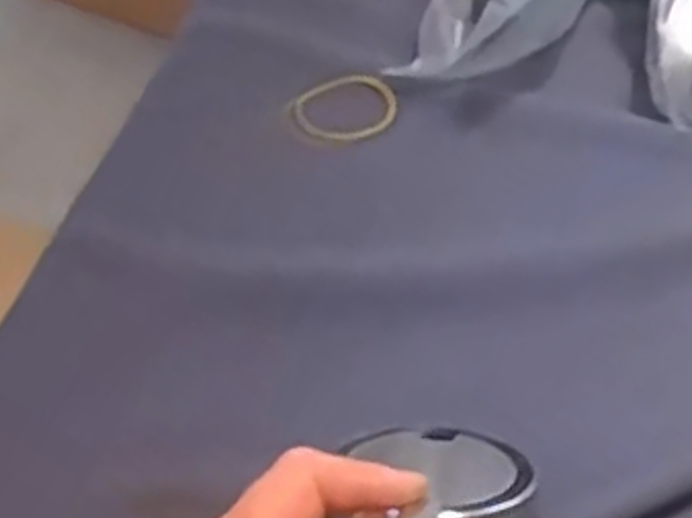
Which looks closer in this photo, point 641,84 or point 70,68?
point 641,84

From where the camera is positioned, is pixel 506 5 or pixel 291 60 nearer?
pixel 506 5

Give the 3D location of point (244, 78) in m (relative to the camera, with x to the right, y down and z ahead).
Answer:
(-0.051, -0.090, 0.577)

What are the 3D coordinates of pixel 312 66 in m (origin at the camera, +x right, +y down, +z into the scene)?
(-0.018, -0.101, 0.604)

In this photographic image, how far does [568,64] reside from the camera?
1.934 ft

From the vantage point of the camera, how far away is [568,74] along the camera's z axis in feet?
1.92

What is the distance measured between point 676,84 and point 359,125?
0.508ft

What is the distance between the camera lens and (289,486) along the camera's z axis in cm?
33.8

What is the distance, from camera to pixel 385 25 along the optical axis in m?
0.64

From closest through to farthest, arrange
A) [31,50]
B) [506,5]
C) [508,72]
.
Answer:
[506,5], [508,72], [31,50]

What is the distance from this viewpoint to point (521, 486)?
0.38 metres

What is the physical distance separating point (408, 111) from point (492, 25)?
0.06 m

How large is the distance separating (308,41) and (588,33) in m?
0.15

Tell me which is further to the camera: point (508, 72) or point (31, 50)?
point (31, 50)

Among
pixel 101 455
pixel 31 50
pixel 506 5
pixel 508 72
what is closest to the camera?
pixel 101 455

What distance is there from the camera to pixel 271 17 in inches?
24.17

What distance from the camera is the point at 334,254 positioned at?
504mm

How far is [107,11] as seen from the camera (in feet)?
5.56

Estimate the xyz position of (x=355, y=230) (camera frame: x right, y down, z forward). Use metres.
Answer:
(0.004, -0.013, 0.515)

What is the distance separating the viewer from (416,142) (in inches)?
21.81

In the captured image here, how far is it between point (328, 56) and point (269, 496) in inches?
13.00

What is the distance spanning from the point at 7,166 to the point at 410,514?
1081mm

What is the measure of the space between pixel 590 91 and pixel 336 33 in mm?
144
